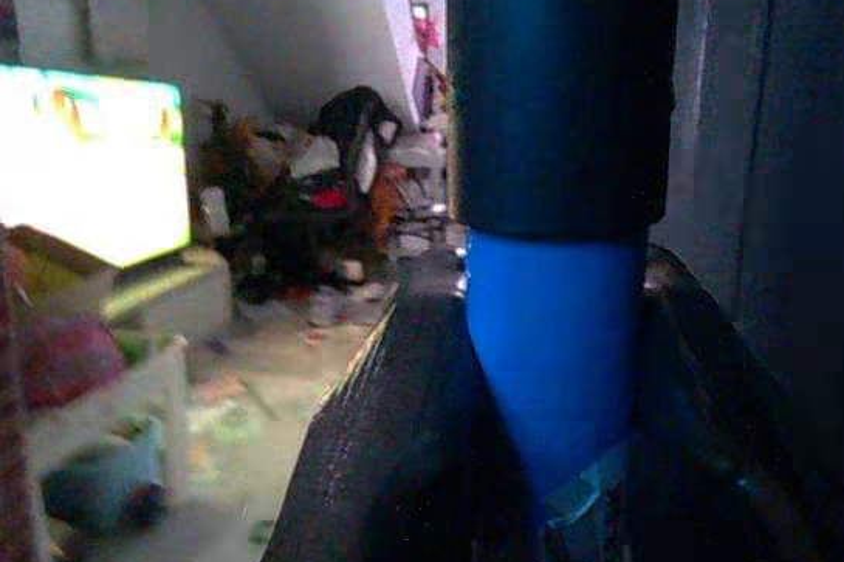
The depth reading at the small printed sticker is 7 cm.
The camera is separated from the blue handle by 7 cm.
